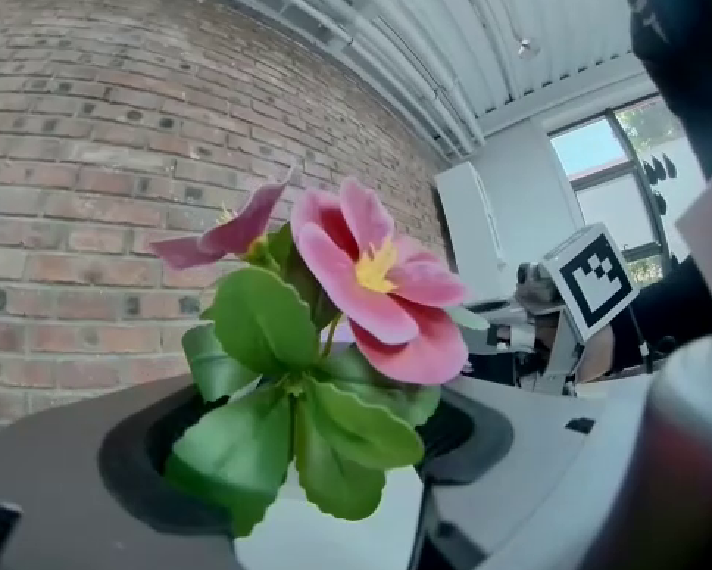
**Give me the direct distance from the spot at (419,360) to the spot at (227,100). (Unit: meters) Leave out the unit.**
0.756

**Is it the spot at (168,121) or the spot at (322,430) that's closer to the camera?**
spot at (322,430)

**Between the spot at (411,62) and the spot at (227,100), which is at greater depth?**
spot at (411,62)

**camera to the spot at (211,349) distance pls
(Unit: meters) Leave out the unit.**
0.075

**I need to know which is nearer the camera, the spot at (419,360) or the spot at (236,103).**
spot at (419,360)

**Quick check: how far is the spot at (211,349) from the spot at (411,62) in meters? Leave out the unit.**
1.980

